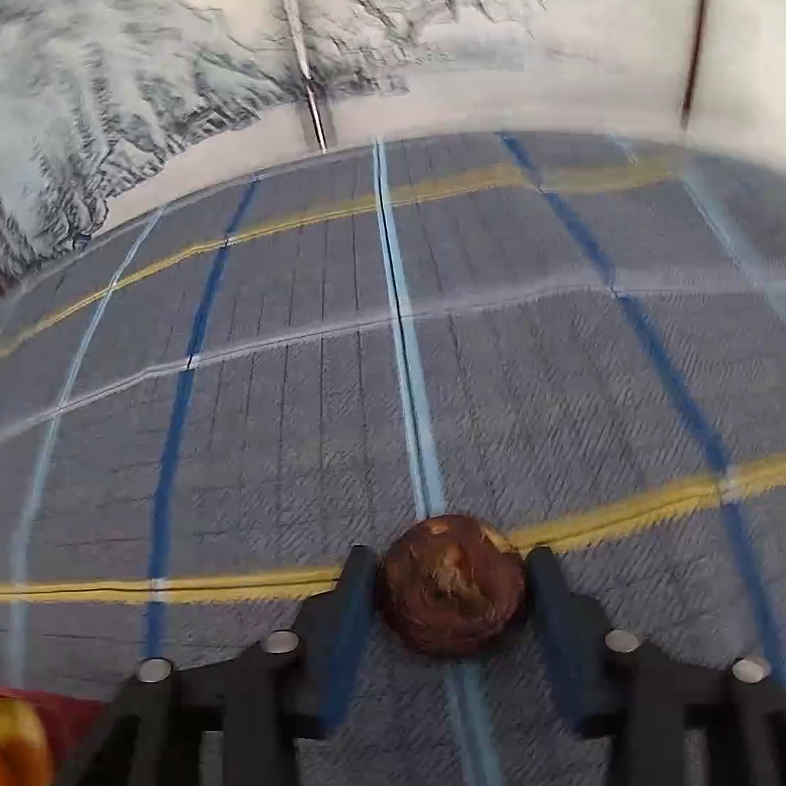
> Can you estimate how wide the round brown fruit actually is? Report lengths in metres. A rough figure will do.
~0.04 m
